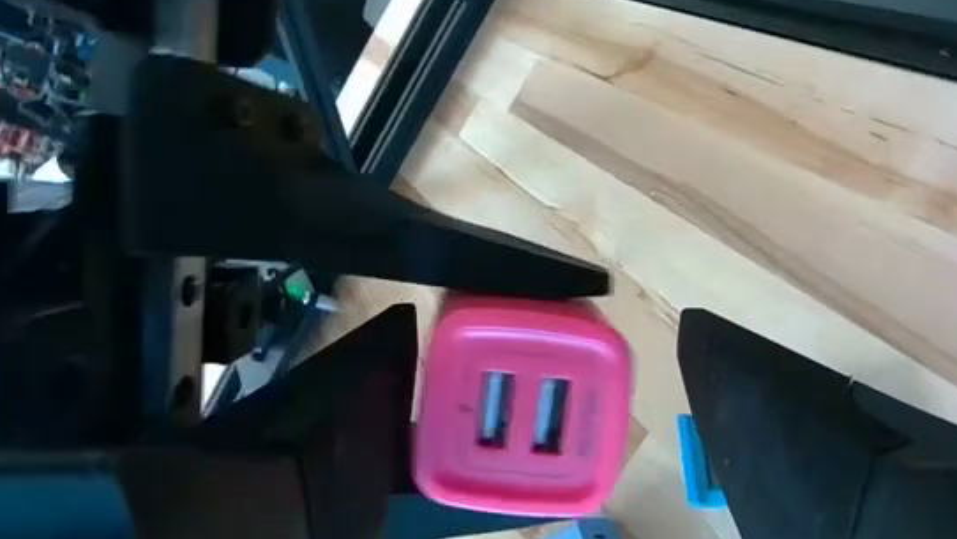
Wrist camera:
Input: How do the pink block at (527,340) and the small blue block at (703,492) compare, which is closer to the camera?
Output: pink block
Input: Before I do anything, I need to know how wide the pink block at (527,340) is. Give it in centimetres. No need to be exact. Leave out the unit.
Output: 3
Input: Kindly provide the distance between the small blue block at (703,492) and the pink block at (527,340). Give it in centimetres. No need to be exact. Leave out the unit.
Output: 17
